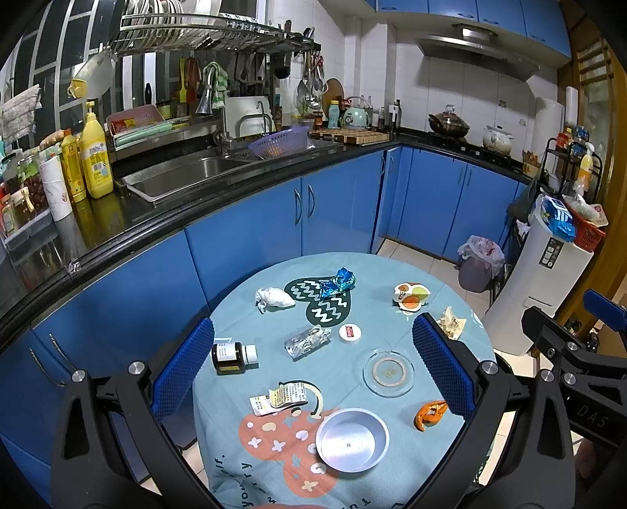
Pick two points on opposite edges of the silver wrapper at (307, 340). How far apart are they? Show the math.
Actual size ~ 8.2 cm
Edges: (287, 353), (330, 328)
Size in pixels = sqrt((330 - 287)**2 + (353 - 328)**2) = 50 px
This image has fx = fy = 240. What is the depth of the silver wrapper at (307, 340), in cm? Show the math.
Distance from the camera = focal length * actual size / size in pixels = 240 * 8.2 / 50 = 39.4 cm
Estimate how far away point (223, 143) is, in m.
0.843
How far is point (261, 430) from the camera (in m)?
0.255
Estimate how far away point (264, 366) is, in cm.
34.6
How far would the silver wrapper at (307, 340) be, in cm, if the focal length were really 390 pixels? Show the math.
Distance from the camera = focal length * actual size / size in pixels = 390 * 8.2 / 50 = 64.0 cm
